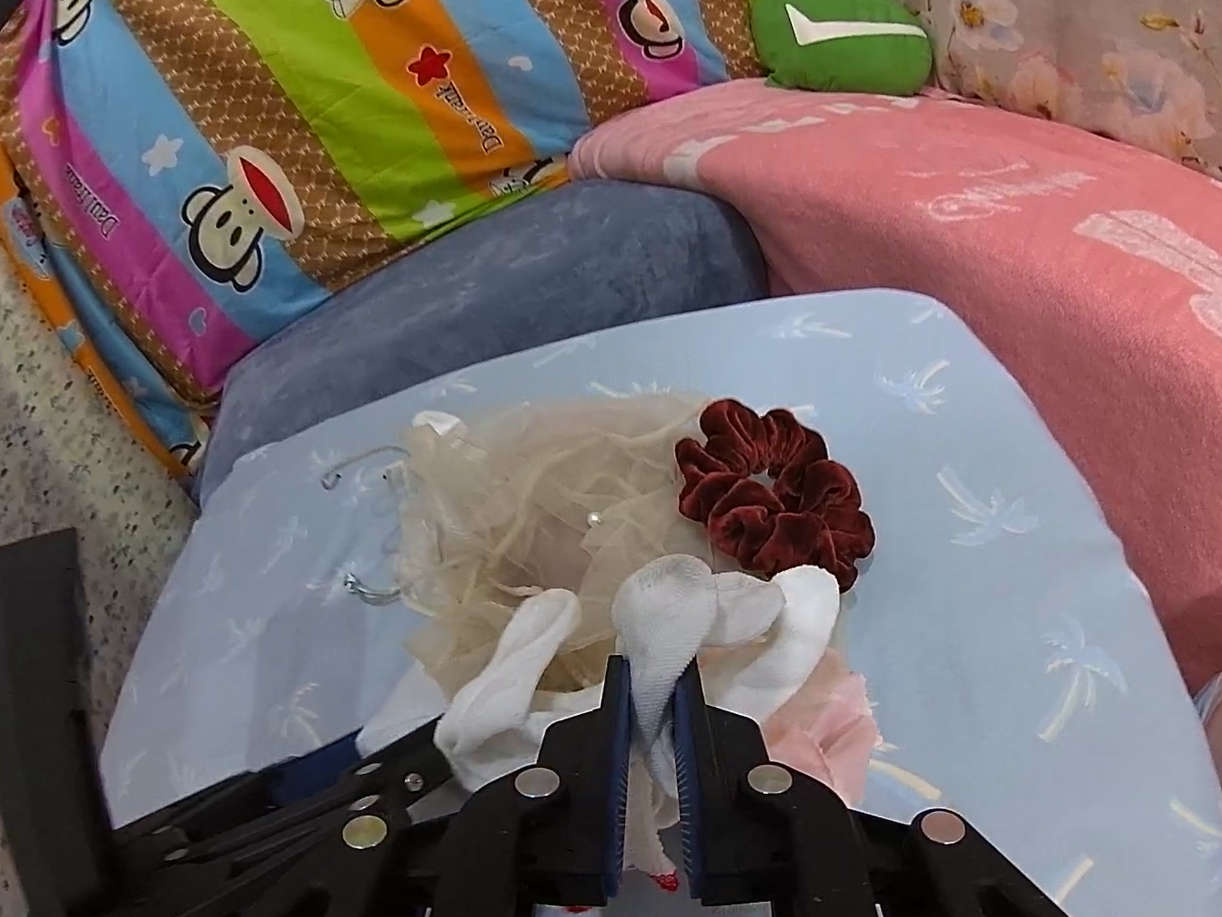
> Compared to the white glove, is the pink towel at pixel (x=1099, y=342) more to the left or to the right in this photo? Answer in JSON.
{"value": "right"}
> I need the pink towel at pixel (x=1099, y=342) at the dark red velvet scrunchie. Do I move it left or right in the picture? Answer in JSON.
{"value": "left"}
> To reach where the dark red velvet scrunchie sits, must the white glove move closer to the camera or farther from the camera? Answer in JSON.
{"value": "farther"}
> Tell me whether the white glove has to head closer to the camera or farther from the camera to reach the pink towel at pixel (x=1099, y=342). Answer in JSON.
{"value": "farther"}
